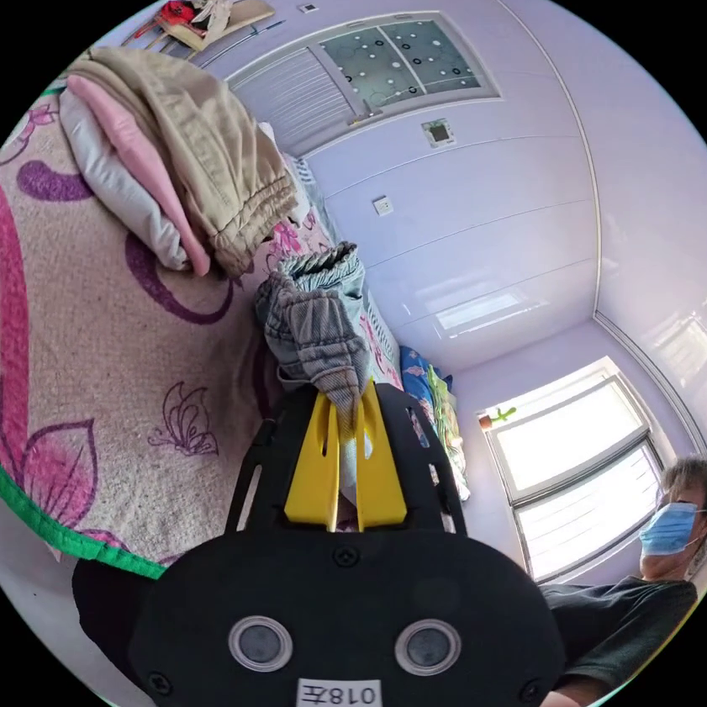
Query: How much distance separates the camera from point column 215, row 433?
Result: 6.6 inches
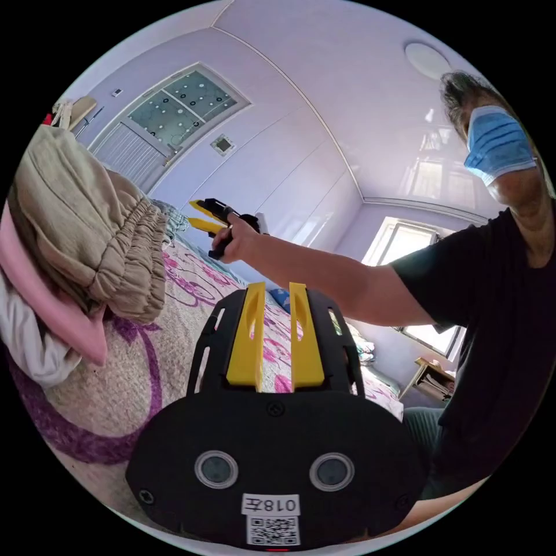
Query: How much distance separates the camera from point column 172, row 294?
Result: 9.3 inches
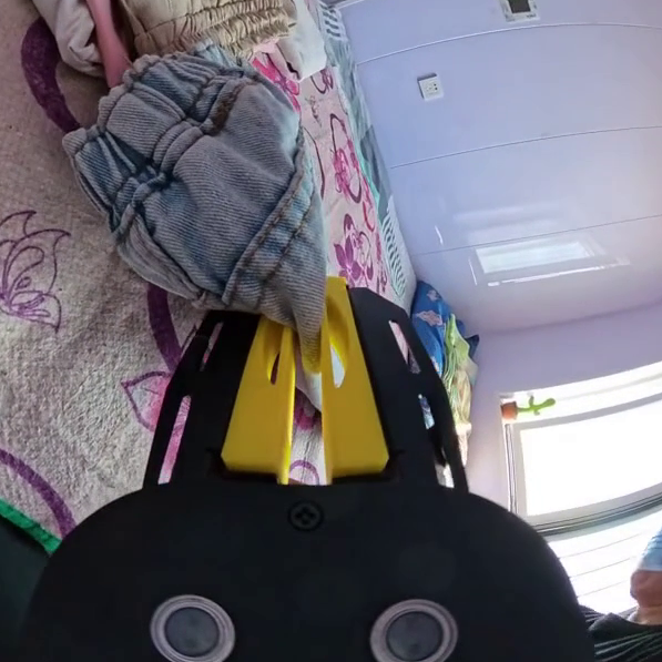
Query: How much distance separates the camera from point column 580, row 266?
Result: 60.4 inches
